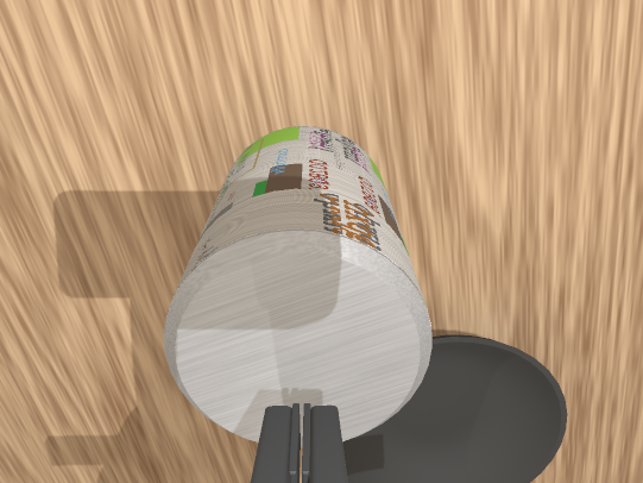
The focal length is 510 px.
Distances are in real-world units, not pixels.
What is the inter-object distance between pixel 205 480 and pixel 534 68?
29.2 cm

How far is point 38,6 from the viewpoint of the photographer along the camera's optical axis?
7.83 inches

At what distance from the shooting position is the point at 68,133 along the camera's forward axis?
0.728 ft

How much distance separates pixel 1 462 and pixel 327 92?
291 mm

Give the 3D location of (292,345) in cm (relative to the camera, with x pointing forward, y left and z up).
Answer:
(13.8, 0.8, -2.8)

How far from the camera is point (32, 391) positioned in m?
0.288

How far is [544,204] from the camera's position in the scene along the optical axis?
0.787 ft

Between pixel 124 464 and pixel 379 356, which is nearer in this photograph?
pixel 379 356

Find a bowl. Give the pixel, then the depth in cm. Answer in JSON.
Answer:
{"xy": [462, 432], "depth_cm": 30.0}

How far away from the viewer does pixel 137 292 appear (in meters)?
0.259

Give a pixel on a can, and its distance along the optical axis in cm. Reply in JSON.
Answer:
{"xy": [300, 292], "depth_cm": 13.0}

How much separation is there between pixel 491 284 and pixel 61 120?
214 millimetres

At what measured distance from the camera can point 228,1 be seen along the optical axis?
19.9cm

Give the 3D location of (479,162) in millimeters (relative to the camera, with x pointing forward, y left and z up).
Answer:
(230, -71, 35)

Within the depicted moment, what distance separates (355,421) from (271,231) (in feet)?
0.207

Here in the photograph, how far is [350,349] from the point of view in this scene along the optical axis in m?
0.139

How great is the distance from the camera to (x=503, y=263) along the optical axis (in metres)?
0.254
